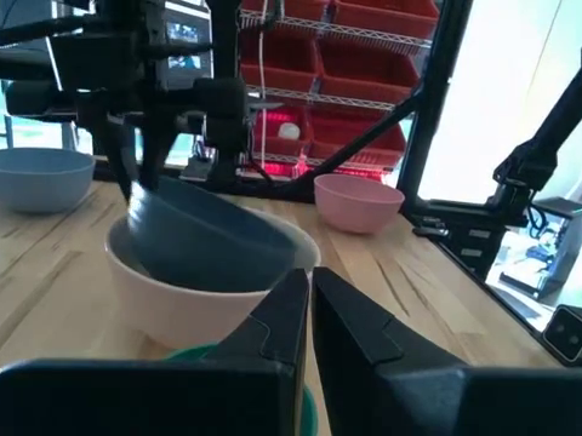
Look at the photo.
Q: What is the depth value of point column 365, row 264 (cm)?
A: It's roughly 55.5 cm from the lens.
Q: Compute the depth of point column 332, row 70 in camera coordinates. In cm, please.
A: The depth is 223.7 cm.
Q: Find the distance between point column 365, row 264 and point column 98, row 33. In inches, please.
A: Straight line: 16.7 in.
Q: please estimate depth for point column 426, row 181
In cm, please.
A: Point column 426, row 181 sits about 84.9 cm away.
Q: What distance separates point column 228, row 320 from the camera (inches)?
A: Somewhere near 10.6 in.
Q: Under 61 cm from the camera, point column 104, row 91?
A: Yes.
